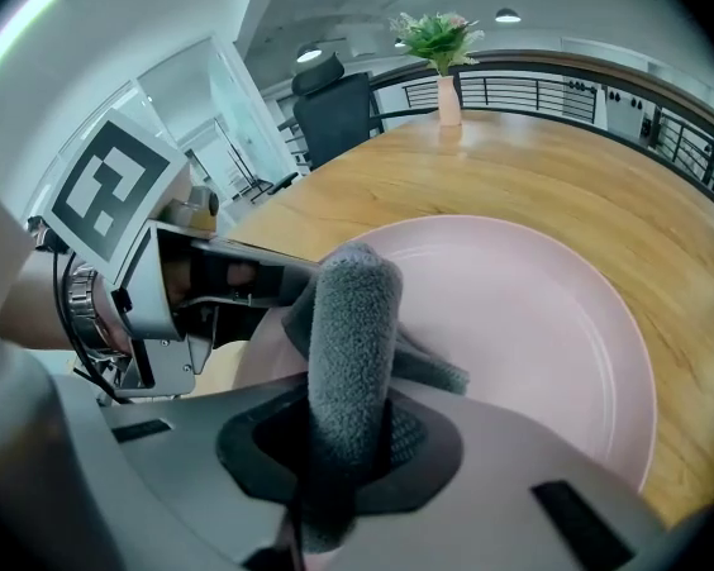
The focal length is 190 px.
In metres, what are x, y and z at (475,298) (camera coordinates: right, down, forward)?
(0.087, 0.010, 0.128)

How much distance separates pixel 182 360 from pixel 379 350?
0.378 ft

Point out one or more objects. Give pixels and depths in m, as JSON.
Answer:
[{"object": "cloth", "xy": [352, 326], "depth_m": 0.069}]

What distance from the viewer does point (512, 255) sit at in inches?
4.69

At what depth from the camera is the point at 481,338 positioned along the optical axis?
0.373 feet

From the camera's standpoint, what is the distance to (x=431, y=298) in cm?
14.0

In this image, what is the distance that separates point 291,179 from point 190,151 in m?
4.050

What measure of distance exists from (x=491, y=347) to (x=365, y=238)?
0.404 feet

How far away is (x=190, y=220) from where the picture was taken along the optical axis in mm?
73

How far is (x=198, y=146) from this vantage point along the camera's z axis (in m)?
2.678

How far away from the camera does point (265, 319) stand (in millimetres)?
130

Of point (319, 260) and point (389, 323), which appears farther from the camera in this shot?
point (319, 260)

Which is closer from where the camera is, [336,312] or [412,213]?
[336,312]

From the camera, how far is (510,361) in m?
0.099

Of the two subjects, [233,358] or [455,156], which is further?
[455,156]

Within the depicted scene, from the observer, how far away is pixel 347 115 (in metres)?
0.805

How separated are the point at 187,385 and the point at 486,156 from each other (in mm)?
451

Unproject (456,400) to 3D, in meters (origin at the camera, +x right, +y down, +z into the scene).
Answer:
(0.043, 0.050, 0.070)
